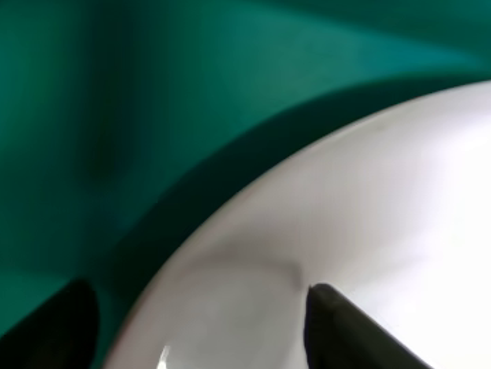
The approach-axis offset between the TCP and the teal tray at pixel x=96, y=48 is 26 mm.
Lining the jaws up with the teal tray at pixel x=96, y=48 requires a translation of 22 mm left and 48 mm up.
